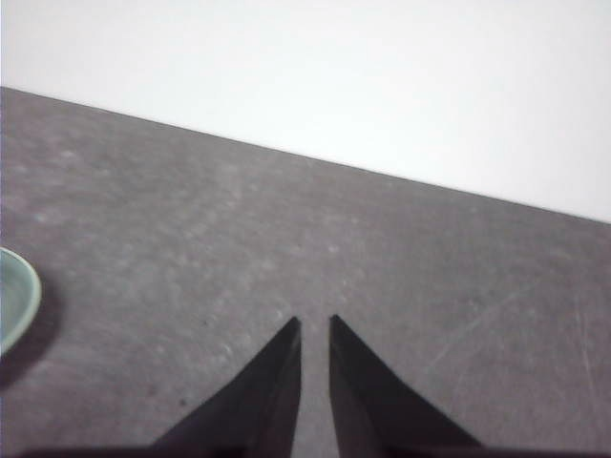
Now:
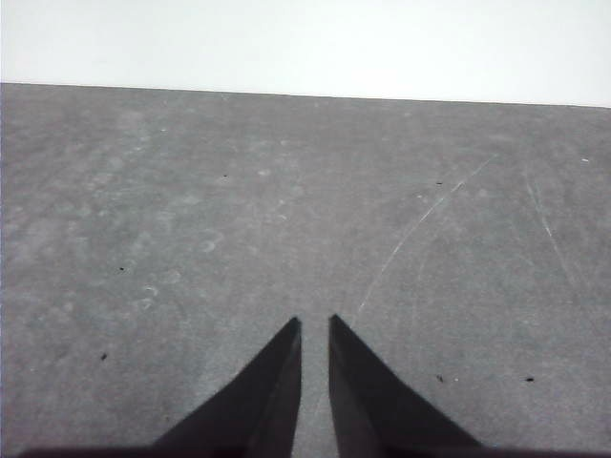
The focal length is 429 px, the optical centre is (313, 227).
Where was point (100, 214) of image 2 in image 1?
[194, 265]
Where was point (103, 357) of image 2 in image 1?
[182, 403]
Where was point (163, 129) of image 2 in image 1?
[253, 187]
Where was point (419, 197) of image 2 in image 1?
[470, 303]
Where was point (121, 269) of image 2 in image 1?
[205, 323]
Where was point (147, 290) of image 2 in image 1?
[223, 348]
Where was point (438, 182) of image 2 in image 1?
[491, 291]
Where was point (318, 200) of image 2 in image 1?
[376, 288]
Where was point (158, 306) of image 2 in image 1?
[230, 366]
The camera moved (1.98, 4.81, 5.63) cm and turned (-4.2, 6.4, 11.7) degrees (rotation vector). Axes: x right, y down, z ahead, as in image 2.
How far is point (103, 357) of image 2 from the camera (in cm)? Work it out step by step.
In image 1: (182, 403)
Lens distortion: small
With the camera's turn undone = (182, 403) rotated by (4.2, -6.4, -11.7) degrees = (169, 401)
Parallax in x = 169 - 103 = 66 px
Pixels from centre = 169 - 313 = -144 px
Depth = (focal length * move right - pixels from centre * move ahead) / parallax = (429 * 1.98 - (-144) * 5.63) / 66 = (849.42 - (-810.72)) / 66 = 1660.14 / 66 = 25.2 cm
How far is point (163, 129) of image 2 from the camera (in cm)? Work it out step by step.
In image 1: (253, 187)
Lens distortion: small
With the camera's turn undone = (253, 187) rotated by (4.2, -6.4, -11.7) degrees = (192, 172)
Parallax in y = 172 - 129 = 43 px
Pixels from centre = 172 - 227 = -55 px
Depth = (focal length * move down - pixels from centre * move ahead) / parallax = (429 * 4.81 - (-55) * 5.63) / 43 = (2063.49 - (-309.65)) / 43 = 2373.14 / 43 = 55.2 cm
